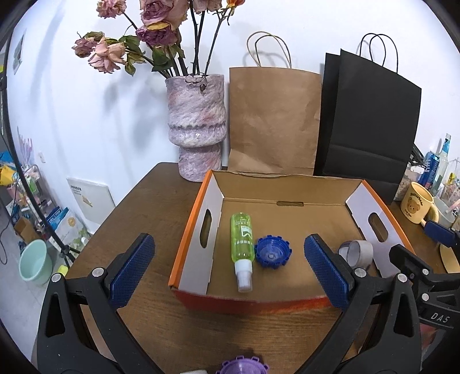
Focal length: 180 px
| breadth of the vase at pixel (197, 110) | 12.0 centimeters |
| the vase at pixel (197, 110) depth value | 30.8 centimeters |
